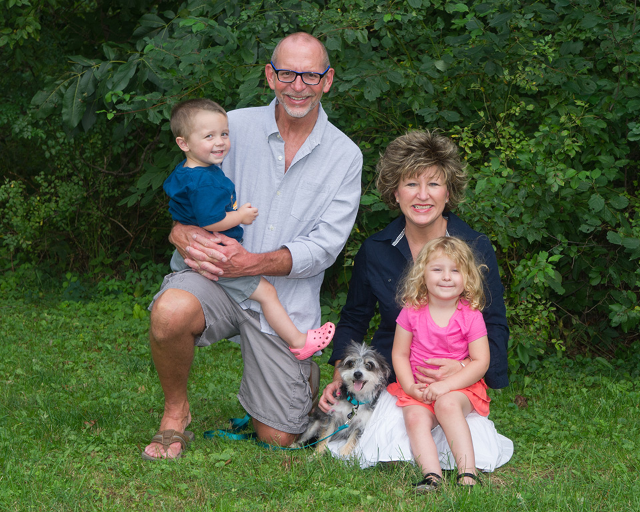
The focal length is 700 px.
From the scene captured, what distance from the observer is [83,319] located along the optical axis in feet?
21.6

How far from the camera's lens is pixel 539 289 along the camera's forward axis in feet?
15.6

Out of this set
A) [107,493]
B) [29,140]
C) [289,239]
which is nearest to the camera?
[107,493]

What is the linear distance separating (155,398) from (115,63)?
2.92 metres

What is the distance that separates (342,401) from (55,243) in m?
5.71

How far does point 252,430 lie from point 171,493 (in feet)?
3.13

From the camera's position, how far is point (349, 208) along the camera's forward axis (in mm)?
3703

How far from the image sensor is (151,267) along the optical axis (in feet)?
24.6

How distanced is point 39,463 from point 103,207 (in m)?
5.10

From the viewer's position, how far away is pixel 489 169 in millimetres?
4660

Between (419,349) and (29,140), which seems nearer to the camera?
(419,349)

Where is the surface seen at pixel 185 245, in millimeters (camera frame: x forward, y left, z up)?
(3549, 679, 56)

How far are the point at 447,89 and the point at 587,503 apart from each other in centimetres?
315

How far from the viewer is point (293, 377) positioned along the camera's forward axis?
3.76 m

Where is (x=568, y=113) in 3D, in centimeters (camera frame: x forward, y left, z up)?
(484, -171, 99)

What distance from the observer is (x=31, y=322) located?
21.0ft

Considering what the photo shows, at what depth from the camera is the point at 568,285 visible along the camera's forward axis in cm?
557

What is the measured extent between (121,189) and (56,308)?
1630mm

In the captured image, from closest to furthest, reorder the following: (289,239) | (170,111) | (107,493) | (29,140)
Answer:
(107,493) → (289,239) → (170,111) → (29,140)

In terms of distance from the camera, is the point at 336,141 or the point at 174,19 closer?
the point at 336,141

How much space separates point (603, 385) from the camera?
195 inches

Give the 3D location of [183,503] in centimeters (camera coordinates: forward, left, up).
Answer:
(294, 57, -103)

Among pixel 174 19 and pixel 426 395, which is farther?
pixel 174 19
